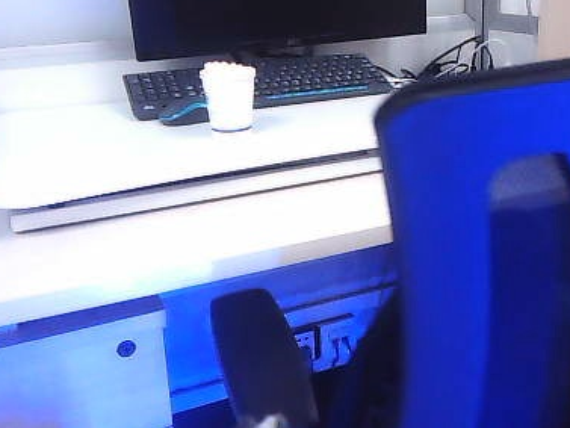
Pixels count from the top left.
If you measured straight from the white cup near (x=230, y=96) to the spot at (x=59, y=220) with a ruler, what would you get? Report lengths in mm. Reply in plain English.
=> As the crow flies, the white cup near (x=230, y=96) to the spot at (x=59, y=220) is 283 millimeters.
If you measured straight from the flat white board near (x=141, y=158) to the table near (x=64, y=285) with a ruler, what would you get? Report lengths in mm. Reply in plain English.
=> As the crow flies, the flat white board near (x=141, y=158) to the table near (x=64, y=285) is 242 millimeters.
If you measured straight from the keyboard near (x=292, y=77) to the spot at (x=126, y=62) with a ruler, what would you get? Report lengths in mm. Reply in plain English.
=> As the crow flies, the keyboard near (x=292, y=77) to the spot at (x=126, y=62) is 304 millimeters.
